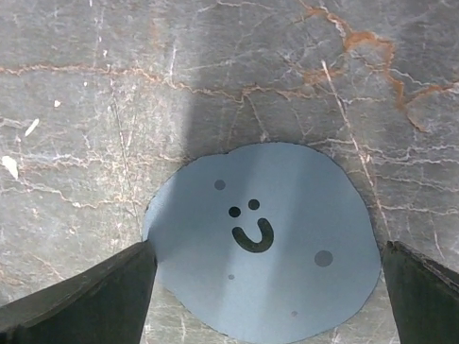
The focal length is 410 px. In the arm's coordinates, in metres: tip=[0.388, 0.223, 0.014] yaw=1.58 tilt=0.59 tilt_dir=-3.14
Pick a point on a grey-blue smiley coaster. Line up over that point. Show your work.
Grey-blue smiley coaster: at (258, 231)
Where the gripper would land: (267, 245)
Error right in the image ≈ -0.003 m
Error up in the image ≈ 0.006 m
Image right, in the arm's axes = (cos(yaw), sin(yaw)) = (cos(1.58), sin(1.58)) = (-0.009, 1.000)
Image up, in the arm's axes = (-sin(yaw), cos(yaw)) = (-1.000, -0.009)
Move = error right × image right + error up × image up = -0.003 × (-0.009, 1.000) + 0.006 × (-1.000, -0.009) = (-0.006, -0.003) m
Target = tip + move = (0.388, 0.223) + (-0.006, -0.003) = (0.382, 0.220) m
Length of the move = √((-0.006)² + (-0.003)²) = 0.007 m
Lined up to begin with (within 0.02 m)? 0.007 < 0.02, so yes
